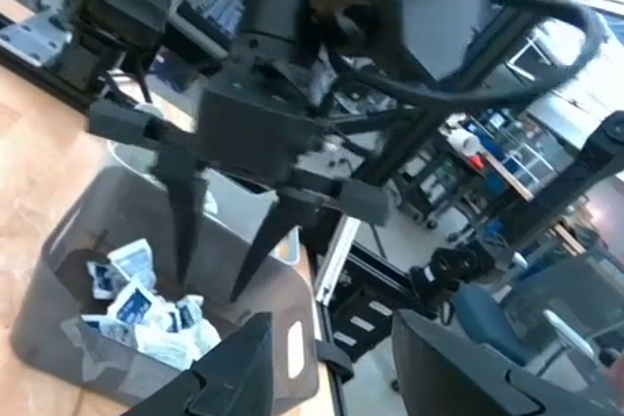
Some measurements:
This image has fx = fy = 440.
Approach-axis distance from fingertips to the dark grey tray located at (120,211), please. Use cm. Approximately 24.1 centimeters.
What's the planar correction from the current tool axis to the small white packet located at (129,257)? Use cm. You'd move 12.9 centimeters to the left and 6.1 centimeters down.
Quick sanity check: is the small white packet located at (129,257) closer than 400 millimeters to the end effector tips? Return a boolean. True
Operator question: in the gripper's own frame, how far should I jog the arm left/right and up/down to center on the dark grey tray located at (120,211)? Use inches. The sideways and vertical offset from the gripper's axis to the dark grey tray located at (120,211) is 5.7 inches to the left and 1.4 inches down.
